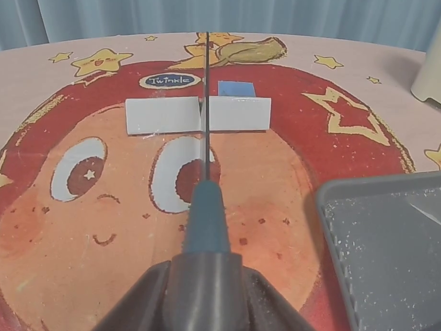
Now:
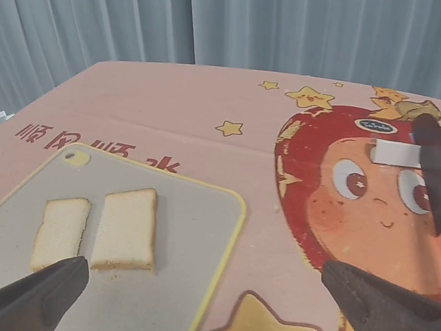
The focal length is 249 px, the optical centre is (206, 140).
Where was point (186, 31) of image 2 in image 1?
[37, 14]
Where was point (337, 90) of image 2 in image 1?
[144, 45]
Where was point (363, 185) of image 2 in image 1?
[93, 176]
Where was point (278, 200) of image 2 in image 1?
out of view
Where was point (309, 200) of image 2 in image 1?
[7, 211]
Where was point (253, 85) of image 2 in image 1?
[41, 61]
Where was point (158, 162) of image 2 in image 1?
out of view
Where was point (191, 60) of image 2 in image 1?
[49, 45]
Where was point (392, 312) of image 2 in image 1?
on the gripper
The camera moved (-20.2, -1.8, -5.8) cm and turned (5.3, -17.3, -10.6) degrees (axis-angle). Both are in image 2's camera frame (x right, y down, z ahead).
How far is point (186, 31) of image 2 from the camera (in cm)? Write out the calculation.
In image 1: (37, 14)
Lens distortion: too large to triangulate
Depth by eye ≈ 101.0 cm
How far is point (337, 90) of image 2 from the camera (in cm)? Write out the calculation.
In image 1: (144, 45)
Lens distortion: too large to triangulate
Depth by eye ≈ 42.3 cm
